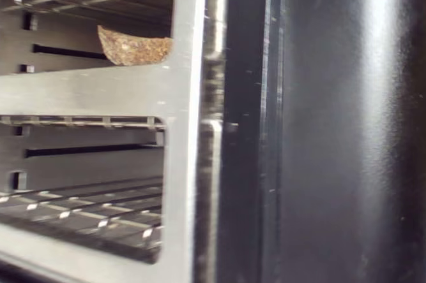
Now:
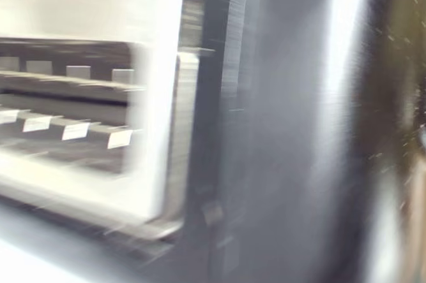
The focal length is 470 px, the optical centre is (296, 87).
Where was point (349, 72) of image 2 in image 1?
[392, 146]
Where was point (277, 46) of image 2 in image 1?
[308, 119]
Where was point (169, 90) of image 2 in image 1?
[197, 167]
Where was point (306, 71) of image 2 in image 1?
[344, 147]
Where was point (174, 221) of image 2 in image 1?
out of view
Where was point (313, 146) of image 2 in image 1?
[361, 231]
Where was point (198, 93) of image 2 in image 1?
[228, 169]
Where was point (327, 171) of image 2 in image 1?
[379, 258]
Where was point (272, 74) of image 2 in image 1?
[306, 151]
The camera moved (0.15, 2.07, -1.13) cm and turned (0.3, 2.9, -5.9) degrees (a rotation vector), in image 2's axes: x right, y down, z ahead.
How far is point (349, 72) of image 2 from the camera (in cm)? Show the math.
In image 1: (392, 146)
Lens distortion: small
Corrected for the turn = (392, 146) rotated by (-0.3, -2.9, 5.9) degrees = (361, 156)
Parallax in y = 156 - 72 = 84 px
Pixels from centre = 156 - 87 = 69 px
Depth = (focal length * move down - pixels from centre * move ahead) / parallax = (470 * 2.07 - 69 * (-1.13)) / 84 = (972.9 - (-77.97)) / 84 = 1050.87 / 84 = 12.5 cm
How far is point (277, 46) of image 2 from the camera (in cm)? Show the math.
In image 1: (308, 119)
Lens distortion: small
Corrected for the turn = (308, 119) rotated by (-0.3, -2.9, 5.9) degrees = (281, 121)
Parallax in y = 121 - 46 = 75 px
Pixels from centre = 121 - 87 = 34 px
Depth = (focal length * move down - pixels from centre * move ahead) / parallax = (470 * 2.07 - 34 * (-1.13)) / 75 = (972.9 - (-38.42)) / 75 = 1011.32 / 75 = 13.5 cm
